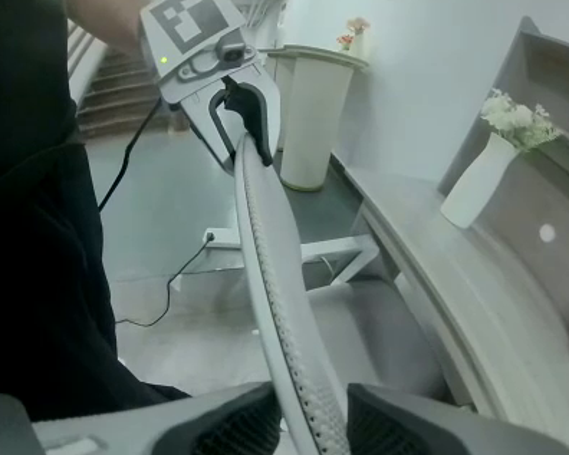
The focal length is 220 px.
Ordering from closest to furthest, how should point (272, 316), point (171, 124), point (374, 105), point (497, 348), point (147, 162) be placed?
point (272, 316), point (497, 348), point (374, 105), point (147, 162), point (171, 124)

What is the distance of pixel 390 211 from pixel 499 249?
364 mm

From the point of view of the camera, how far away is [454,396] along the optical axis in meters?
0.459

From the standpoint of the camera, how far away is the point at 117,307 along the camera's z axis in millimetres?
829

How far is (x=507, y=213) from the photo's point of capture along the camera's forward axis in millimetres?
487

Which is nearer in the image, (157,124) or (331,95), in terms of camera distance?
(331,95)

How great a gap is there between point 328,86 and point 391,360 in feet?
4.153

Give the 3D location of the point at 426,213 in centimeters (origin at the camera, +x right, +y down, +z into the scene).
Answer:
(35.4, -5.0, 48.8)

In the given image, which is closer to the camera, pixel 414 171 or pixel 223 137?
pixel 223 137

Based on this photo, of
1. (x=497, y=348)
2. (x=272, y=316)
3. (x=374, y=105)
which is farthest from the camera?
(x=374, y=105)

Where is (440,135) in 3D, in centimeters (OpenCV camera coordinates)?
(63.5, -42.4, 77.9)

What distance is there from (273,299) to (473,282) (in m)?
0.428

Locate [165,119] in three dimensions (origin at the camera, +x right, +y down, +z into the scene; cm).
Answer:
(-121.7, -113.9, 211.9)

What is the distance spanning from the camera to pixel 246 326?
3.169 feet

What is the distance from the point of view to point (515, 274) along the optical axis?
35.9 cm

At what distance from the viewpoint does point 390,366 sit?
0.584 m

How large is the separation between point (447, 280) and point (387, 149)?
1.014 m

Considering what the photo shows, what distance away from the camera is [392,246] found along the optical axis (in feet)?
1.510

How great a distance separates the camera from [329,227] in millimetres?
1120

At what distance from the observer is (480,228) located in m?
0.493

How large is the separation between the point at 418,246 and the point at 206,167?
1.497m

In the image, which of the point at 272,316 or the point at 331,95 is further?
the point at 331,95

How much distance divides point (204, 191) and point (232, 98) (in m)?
1.098
